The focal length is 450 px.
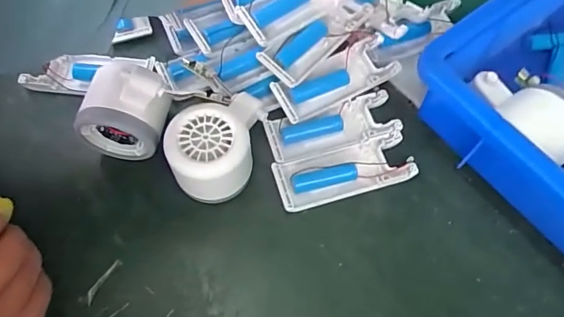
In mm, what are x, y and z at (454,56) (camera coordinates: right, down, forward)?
(121, -72, 315)

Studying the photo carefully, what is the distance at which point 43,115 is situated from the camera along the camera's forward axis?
0.372 meters

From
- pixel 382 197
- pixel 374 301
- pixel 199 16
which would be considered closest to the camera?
pixel 374 301

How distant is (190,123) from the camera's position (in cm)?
30.9

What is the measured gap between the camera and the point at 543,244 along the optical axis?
326 mm

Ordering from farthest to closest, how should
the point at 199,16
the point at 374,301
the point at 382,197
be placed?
the point at 199,16
the point at 382,197
the point at 374,301

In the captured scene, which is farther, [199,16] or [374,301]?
[199,16]

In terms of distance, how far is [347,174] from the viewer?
1.105 feet

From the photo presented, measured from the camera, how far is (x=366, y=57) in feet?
1.234

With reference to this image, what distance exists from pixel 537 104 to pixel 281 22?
0.653 ft

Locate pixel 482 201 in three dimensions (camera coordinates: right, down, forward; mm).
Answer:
(153, 33, 340)

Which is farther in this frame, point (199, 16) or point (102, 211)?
point (199, 16)

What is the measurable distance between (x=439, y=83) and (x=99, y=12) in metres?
0.216

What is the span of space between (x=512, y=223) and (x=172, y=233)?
0.828 feet

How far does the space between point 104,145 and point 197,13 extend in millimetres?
138

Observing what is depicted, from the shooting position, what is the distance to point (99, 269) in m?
0.315

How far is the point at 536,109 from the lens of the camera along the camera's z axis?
1.036 ft

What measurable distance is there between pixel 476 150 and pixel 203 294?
21.5 cm

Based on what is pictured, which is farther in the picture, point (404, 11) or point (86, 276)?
point (404, 11)

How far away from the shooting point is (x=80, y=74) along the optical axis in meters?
0.375

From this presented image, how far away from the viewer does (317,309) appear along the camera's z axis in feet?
1.015

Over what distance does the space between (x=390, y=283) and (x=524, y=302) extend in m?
0.092

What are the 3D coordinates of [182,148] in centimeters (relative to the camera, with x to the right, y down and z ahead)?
(-6.7, -0.7, 30.2)
